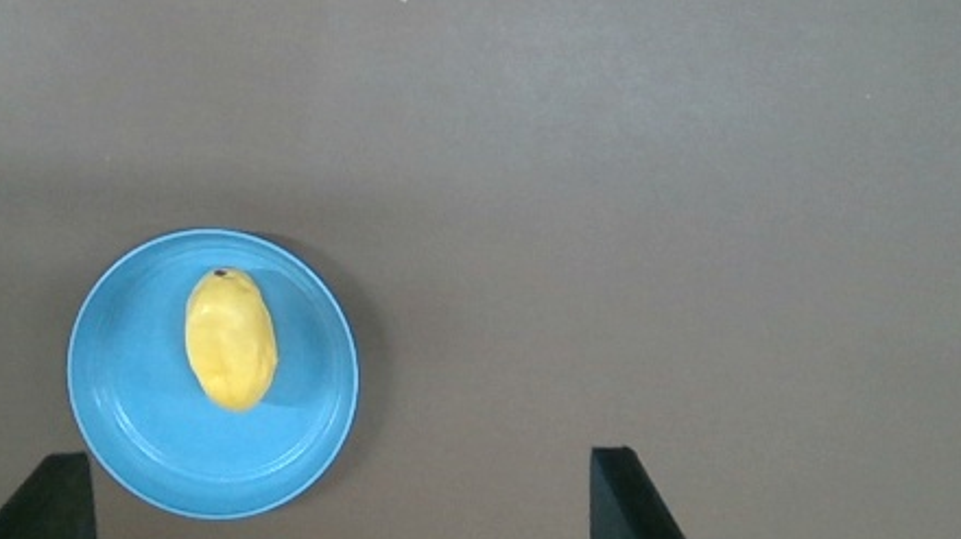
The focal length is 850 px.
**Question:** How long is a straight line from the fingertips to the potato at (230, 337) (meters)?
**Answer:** approx 0.369 meters

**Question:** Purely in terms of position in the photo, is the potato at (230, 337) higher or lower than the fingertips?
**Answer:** higher

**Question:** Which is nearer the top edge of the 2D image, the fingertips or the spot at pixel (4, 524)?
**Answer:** the fingertips

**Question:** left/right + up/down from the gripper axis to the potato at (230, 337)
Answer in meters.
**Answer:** left: 0.089 meters, down: 0.090 meters

